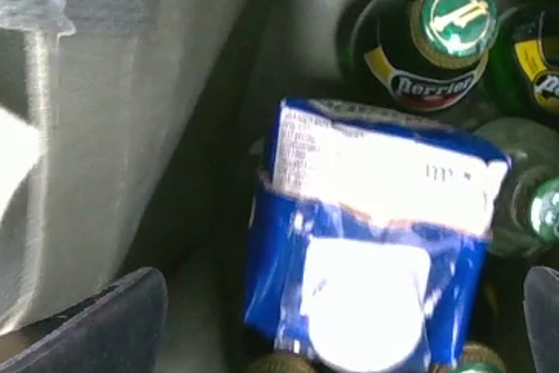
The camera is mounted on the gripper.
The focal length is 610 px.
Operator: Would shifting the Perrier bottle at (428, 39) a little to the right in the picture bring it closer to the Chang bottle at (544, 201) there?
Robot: yes
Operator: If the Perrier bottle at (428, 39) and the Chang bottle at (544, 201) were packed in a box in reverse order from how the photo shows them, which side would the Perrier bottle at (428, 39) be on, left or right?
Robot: right
